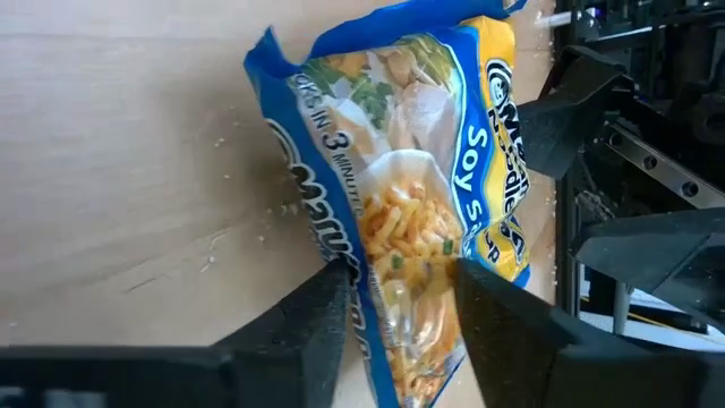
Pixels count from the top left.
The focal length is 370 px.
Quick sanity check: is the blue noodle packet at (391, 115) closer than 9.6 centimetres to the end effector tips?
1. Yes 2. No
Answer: 1
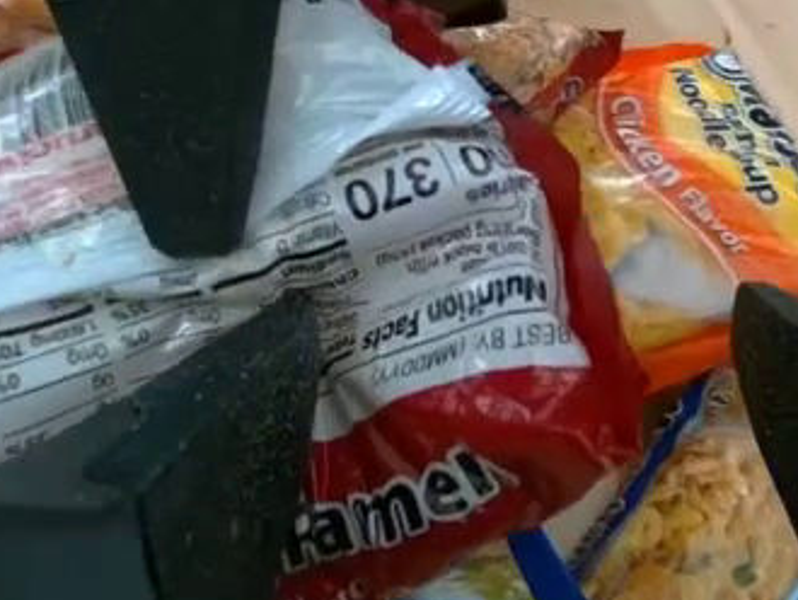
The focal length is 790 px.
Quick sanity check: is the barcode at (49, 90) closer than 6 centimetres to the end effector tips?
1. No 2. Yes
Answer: 1
